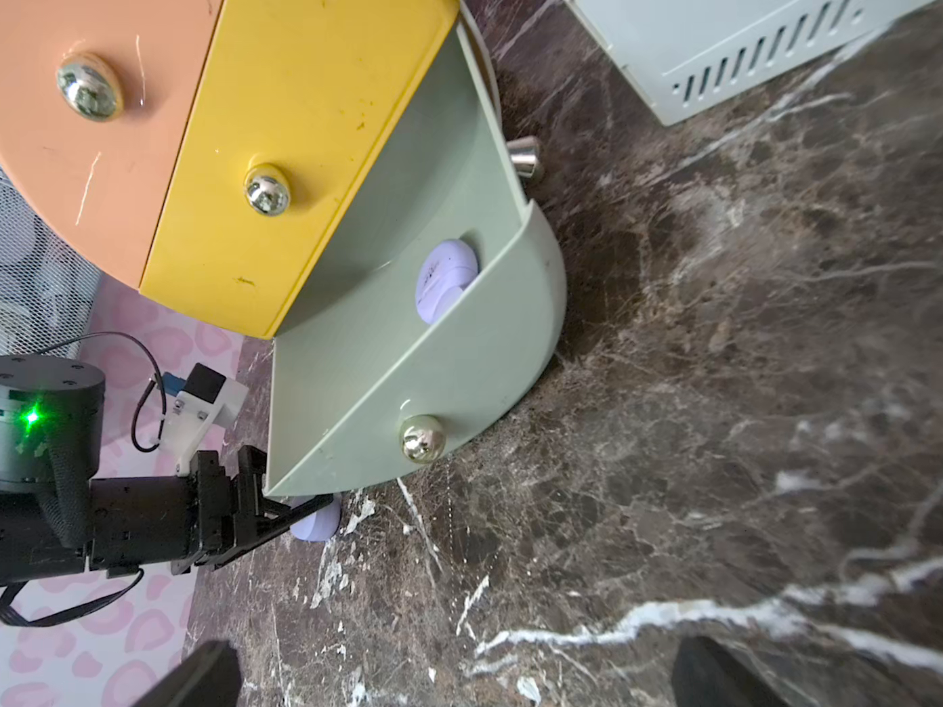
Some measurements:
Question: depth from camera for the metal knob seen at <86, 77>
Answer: 18.2 cm

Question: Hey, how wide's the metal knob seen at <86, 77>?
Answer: 2.2 cm

